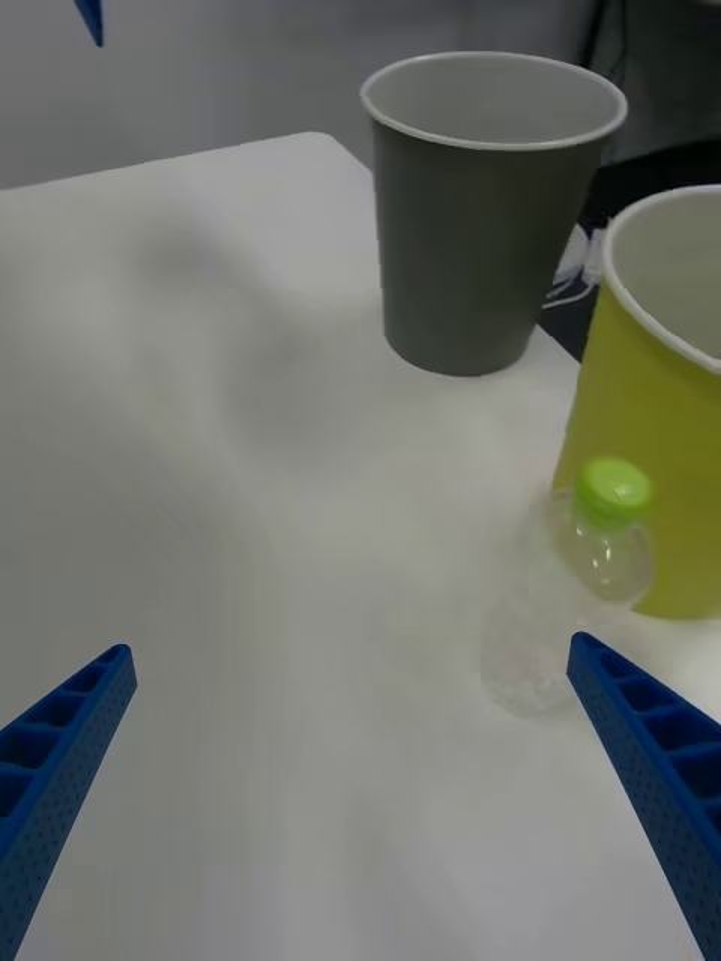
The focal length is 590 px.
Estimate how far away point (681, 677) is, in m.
0.40
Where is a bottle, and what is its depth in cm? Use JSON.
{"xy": [589, 556], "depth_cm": 25.7}
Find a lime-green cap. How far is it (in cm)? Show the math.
Pixel: (604, 491)
Opposite edges: (578, 476), (645, 510)
Size in the image = √((645 - 578)² + (510 - 476)²) = 75 px
Real size ≈ 3.0 cm
Depth = focal length × real size / size in the image = 590 × 3.0 / 75 = 23.6 cm
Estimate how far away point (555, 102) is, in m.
0.53
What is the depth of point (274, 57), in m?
1.67
